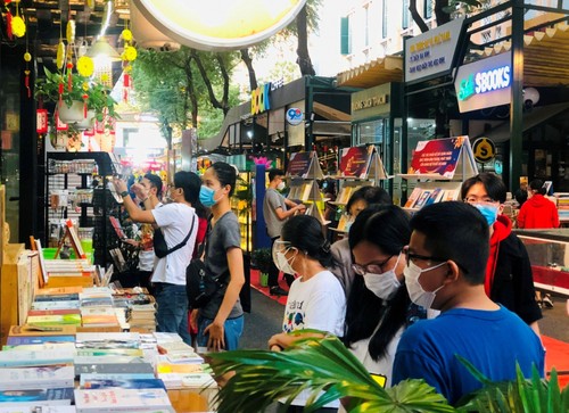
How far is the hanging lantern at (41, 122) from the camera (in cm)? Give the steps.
Edge pixels: (42, 108), (42, 134)
Real size ≈ 42.2 cm
Apparent size = 134 − 108 = 26 px
Focal length ≈ 750 px
Depth = focal length × real size ÷ apparent size = 750 × 42.2 ÷ 26 = 1217.3 cm
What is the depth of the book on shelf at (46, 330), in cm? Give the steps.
Edge pixels: (8, 330), (76, 330)
Real size ≈ 37.1 cm
Apparent size = 76 − 8 = 68 px
Depth = focal length × real size ÷ apparent size = 750 × 37.1 ÷ 68 = 409.2 cm
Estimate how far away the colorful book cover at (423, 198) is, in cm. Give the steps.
Edge pixels: (427, 189), (419, 209)
Real size ≈ 28.3 cm
Apparent size = √((427 − 419)² + (209 − 189)²) = 22 px
Depth = focal length × real size ÷ apparent size = 750 × 28.3 ÷ 22 = 964.8 cm
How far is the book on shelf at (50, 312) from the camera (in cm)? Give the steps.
Edge pixels: (28, 313), (80, 311)
Real size ≈ 33.0 cm
Apparent size = √((80 − 28)² + (313 − 311)²) = 52 px
Depth = focal length × real size ÷ apparent size = 750 × 33.0 ÷ 52 = 476.0 cm
